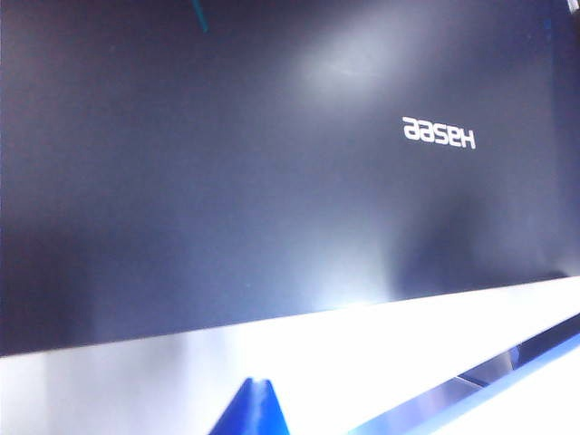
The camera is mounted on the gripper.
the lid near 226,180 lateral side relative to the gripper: Left
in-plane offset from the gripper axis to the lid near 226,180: Left by 1.3 cm / up by 2.8 cm
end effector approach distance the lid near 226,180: 5.2 cm
